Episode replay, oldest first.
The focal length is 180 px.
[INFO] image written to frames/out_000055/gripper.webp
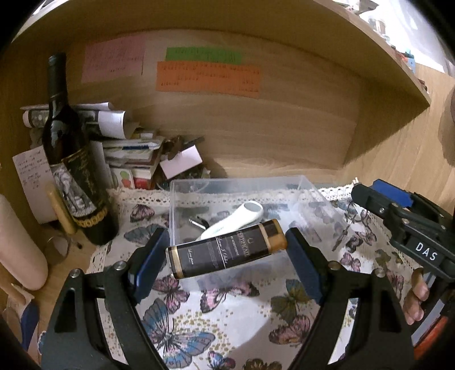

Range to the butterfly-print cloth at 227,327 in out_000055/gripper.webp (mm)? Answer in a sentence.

Along the camera's viewing axis, the butterfly-print cloth at 227,327 in out_000055/gripper.webp is 157 mm out.

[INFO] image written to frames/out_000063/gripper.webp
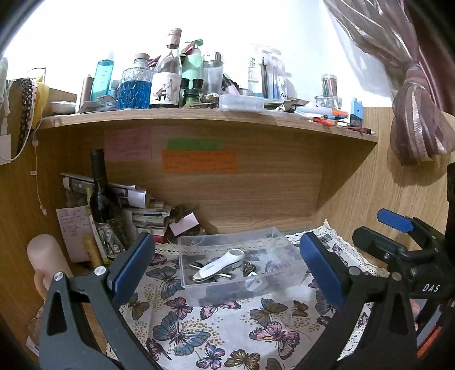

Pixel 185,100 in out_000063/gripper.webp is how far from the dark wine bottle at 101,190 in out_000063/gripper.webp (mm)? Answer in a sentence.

Measured in 3D, the distance from the dark wine bottle at 101,190 in out_000063/gripper.webp to pixel 185,100 in out_000063/gripper.webp is 226 mm.

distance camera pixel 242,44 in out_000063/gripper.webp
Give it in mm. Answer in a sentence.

The depth at pixel 242,44 in out_000063/gripper.webp is 399 mm.

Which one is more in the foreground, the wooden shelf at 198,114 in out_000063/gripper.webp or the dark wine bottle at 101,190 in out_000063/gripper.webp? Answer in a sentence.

Comparing the wooden shelf at 198,114 in out_000063/gripper.webp with the dark wine bottle at 101,190 in out_000063/gripper.webp, the nearer to the camera is the wooden shelf.

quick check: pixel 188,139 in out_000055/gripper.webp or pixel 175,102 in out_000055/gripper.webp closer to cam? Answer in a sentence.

Of pixel 188,139 in out_000055/gripper.webp and pixel 175,102 in out_000055/gripper.webp, the shallower in depth is pixel 175,102 in out_000055/gripper.webp.

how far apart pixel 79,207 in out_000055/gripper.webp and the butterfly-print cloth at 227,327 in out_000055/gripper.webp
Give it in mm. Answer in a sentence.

The direct distance between pixel 79,207 in out_000055/gripper.webp and the butterfly-print cloth at 227,327 in out_000055/gripper.webp works out to 245 mm.

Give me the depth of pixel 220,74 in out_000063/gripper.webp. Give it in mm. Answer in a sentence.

From the lens, pixel 220,74 in out_000063/gripper.webp is about 318 mm away.

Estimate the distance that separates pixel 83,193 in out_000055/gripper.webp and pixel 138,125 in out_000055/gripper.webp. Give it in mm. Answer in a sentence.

distance from pixel 83,193 in out_000055/gripper.webp to pixel 138,125 in out_000055/gripper.webp is roughly 183 mm

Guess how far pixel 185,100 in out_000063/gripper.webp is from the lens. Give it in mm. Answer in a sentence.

Looking through the camera, pixel 185,100 in out_000063/gripper.webp is about 272 mm away.

